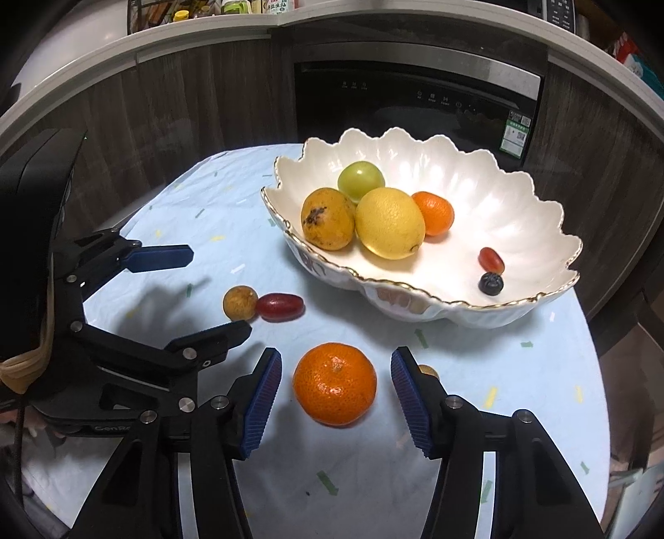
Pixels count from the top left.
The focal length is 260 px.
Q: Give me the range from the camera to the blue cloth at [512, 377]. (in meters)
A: 0.141 meters
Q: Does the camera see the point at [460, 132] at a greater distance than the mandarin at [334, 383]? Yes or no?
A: Yes
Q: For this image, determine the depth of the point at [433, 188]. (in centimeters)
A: 28.3 centimeters
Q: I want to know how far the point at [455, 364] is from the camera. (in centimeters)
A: 15.3 centimeters
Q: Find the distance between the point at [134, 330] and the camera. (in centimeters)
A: 16.5 centimeters
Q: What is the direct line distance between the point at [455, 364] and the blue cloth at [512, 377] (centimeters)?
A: 4.8 centimeters
